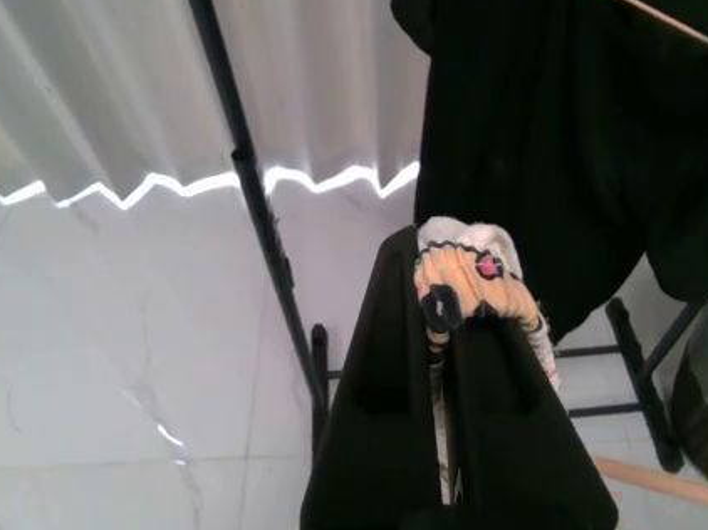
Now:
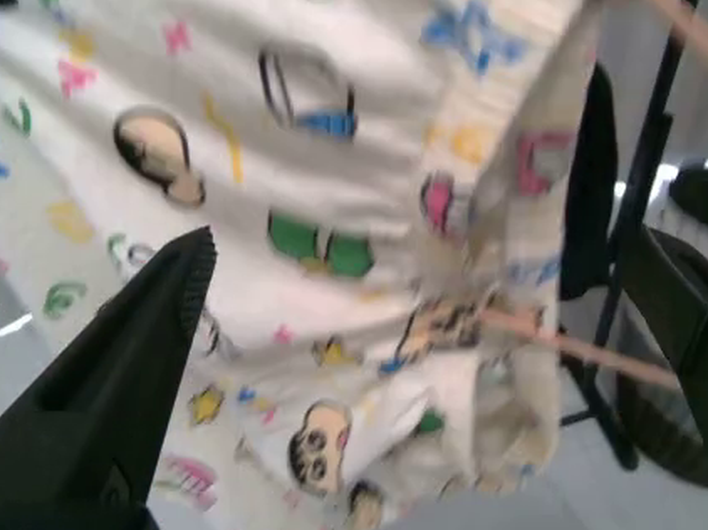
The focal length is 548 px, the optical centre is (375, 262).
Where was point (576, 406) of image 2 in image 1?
[626, 397]
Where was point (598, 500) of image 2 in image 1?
[631, 494]
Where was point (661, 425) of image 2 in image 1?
out of view
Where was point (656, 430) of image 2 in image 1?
out of view
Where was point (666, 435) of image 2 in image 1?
out of view
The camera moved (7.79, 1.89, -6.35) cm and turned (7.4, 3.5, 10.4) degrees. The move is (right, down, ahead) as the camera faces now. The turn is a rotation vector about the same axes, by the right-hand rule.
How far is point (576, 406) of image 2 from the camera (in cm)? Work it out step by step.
Match in image 1: (626, 397)
Lens distortion: small
Without the rotation = (626, 397) rotated by (-7.4, -3.5, -10.4) degrees = (621, 424)
Shift in x = 621 - 576 = 45 px
Pixels from centre = 621 - 375 = 246 px
Depth = (focal length * move right - pixels from centre * move ahead) / shift = (548 * 7.79 - 246 * (-6.35)) / 45 = (4268.92 - (-1562.1)) / 45 = 5831.02 / 45 = 129.6 cm
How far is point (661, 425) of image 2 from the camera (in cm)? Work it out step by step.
Match in image 1: out of view, so can't triangulate
Estimated depth ~ 107.0 cm
